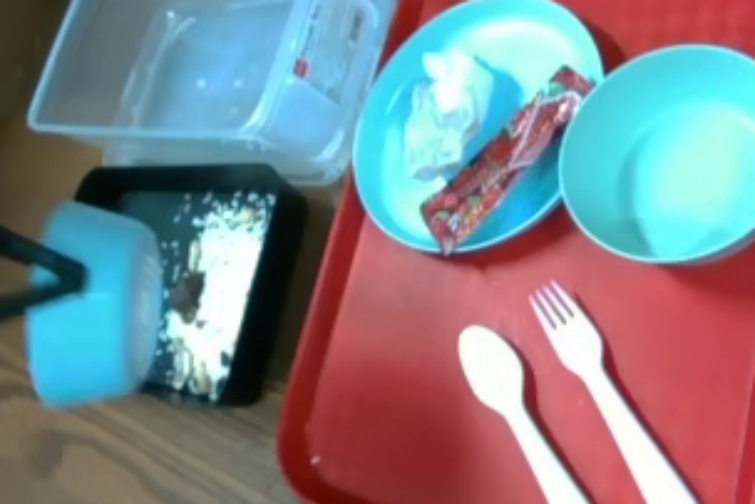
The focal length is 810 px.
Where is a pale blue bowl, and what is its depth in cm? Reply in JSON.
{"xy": [681, 142], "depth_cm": 45.3}
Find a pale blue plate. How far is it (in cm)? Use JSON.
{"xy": [525, 36], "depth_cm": 54.2}
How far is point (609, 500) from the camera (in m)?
0.412
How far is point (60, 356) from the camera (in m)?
0.417
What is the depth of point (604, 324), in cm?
44.7
